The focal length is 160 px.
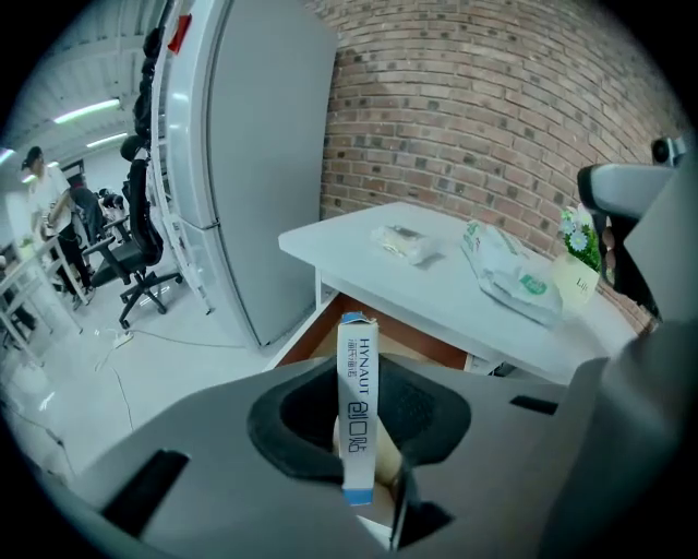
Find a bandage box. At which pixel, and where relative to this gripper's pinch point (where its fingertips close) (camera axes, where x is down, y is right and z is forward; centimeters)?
(357, 383), offset (0.9, -0.3, -2.3)

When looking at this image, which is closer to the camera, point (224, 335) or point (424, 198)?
point (424, 198)

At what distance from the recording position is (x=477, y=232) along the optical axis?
0.579 ft

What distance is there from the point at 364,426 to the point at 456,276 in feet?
0.593

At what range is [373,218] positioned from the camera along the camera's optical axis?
33.5 cm

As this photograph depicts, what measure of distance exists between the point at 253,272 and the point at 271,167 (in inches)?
15.23

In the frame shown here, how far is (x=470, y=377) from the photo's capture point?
62 millimetres

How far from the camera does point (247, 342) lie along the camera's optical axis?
2.247 feet

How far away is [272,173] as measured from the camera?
478 millimetres

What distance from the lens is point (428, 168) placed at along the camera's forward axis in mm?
525

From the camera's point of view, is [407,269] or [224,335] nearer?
[407,269]

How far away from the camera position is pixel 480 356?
0.597 ft

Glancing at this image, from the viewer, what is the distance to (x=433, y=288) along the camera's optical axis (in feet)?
0.514

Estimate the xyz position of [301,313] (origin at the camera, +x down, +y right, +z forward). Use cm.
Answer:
(23.3, -30.6, 101.5)

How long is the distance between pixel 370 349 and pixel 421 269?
5.04 inches

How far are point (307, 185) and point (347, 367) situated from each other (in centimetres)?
73.9

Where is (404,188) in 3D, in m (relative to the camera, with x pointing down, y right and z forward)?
(-0.368, 0.225, 0.608)

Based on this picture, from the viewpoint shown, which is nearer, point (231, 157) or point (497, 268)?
point (497, 268)
